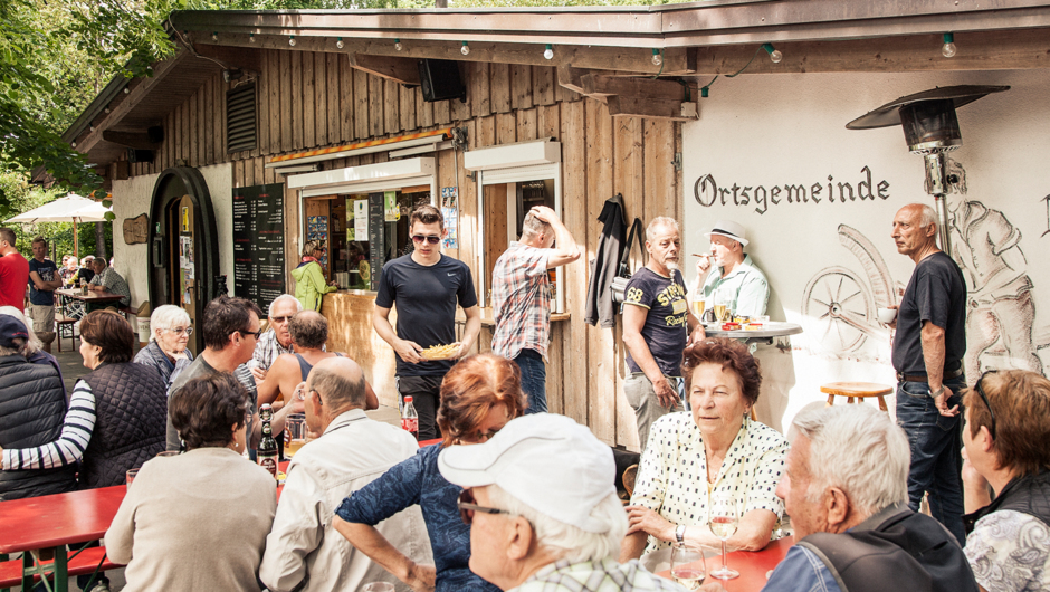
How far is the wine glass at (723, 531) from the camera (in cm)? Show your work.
Endpoints: (723, 493), (724, 580)
Actual size: about 23.5 cm
Size in pixels = sqrt((724 - 723)^2 + (580 - 493)^2) = 87 px
Focal length: about 820 px
Depth = focal length * actual size / size in pixels = 820 * 23.5 / 87 = 221.5 cm
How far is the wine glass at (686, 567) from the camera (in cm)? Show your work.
Endpoints: (688, 545), (688, 589)
Actual size: about 11.2 cm
Size in pixels = 589 - 545 = 44 px
Depth = focal length * actual size / size in pixels = 820 * 11.2 / 44 = 208.7 cm
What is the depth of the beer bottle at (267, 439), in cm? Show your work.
Endpoints: (269, 404), (266, 469)
Actual size: about 28.2 cm
Size in pixels = sqrt((269 - 266)^2 + (469 - 404)^2) = 65 px
Depth = focal length * actual size / size in pixels = 820 * 28.2 / 65 = 355.8 cm
